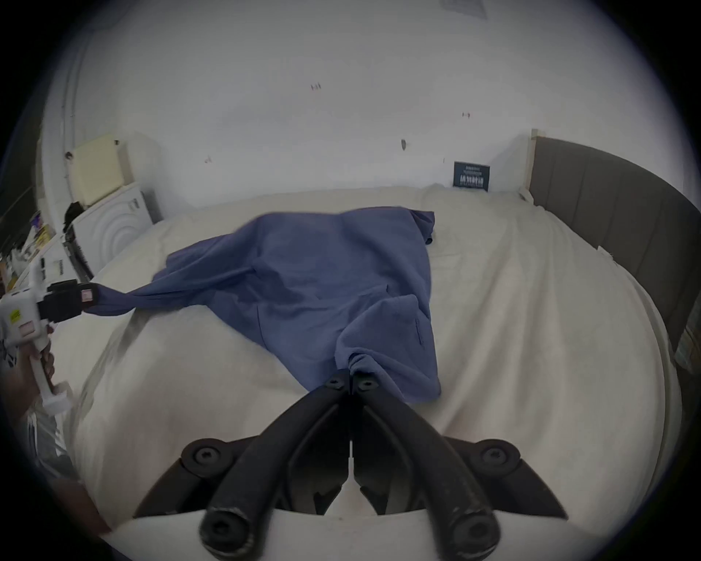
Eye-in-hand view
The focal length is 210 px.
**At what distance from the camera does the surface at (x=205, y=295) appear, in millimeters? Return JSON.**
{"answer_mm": 271}

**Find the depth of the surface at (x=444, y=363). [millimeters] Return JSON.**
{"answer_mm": 176}

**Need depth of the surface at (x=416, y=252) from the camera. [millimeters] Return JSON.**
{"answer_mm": 269}

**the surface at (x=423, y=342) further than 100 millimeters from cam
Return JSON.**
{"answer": true}

